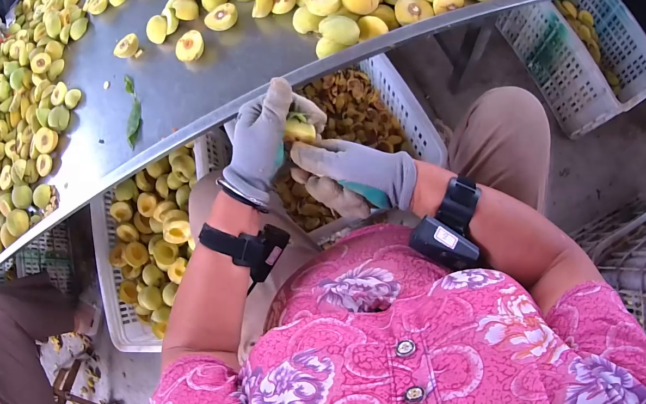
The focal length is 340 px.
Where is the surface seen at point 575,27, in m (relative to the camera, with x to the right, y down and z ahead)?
(0.757, -0.506, 0.674)

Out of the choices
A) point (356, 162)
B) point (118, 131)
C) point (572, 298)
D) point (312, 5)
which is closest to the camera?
point (572, 298)

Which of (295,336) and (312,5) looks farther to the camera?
(312,5)

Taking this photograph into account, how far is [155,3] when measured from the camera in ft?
2.027

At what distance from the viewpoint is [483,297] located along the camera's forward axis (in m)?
0.237

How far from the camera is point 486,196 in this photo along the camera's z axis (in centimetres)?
32.3

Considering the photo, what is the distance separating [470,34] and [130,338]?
1.062 meters

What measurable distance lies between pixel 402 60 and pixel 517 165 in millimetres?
654

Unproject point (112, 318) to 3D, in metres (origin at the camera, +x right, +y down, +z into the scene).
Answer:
(-0.507, 0.286, 0.664)

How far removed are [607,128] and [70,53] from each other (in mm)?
1695

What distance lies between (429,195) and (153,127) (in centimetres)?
48.8

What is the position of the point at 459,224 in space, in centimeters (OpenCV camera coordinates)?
(14.1, 2.2, 32.5)

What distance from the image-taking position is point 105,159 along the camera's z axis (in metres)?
0.560

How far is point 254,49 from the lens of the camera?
538 millimetres

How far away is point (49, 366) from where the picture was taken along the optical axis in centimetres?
95.7

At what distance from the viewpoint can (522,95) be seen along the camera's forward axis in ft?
1.254

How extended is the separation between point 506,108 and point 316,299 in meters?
0.344

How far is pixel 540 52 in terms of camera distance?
77.9 centimetres

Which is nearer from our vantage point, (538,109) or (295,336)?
(295,336)

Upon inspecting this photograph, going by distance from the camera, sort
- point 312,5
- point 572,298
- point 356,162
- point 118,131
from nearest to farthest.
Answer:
1. point 572,298
2. point 356,162
3. point 312,5
4. point 118,131

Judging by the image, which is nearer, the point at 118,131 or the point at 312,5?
the point at 312,5

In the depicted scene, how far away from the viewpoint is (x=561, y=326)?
0.206 m

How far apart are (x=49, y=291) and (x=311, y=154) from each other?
3.336ft
